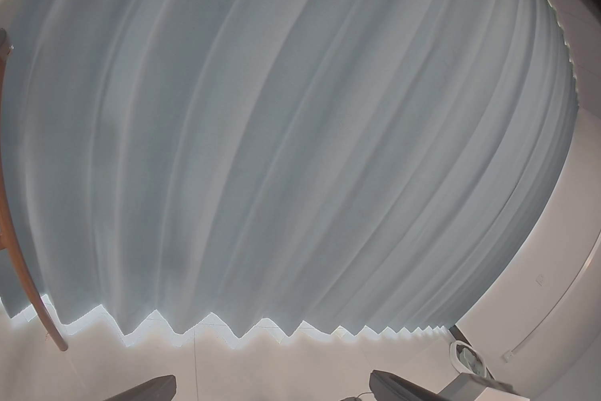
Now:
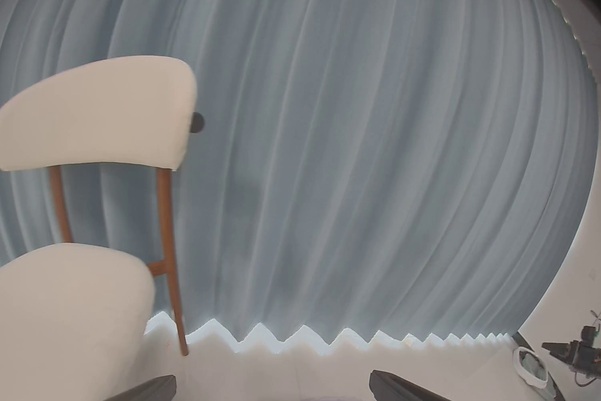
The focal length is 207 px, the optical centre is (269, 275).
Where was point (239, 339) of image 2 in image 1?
[126, 330]
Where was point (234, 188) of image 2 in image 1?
[100, 132]
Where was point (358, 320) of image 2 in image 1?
[277, 308]
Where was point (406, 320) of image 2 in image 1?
[337, 311]
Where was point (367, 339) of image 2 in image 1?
[289, 331]
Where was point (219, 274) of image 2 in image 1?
[96, 249]
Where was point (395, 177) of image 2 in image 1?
[326, 127]
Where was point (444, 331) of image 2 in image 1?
[380, 324]
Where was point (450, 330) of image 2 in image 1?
[386, 322]
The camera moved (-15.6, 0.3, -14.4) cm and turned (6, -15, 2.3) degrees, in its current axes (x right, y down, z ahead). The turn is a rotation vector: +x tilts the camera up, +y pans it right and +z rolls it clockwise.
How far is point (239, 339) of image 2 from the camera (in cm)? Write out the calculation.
In image 1: (126, 330)
Lens distortion: too large to triangulate
Depth ~ 74.1 cm
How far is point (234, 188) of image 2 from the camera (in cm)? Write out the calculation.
In image 1: (100, 132)
Lens distortion: too large to triangulate
Depth ~ 52.4 cm
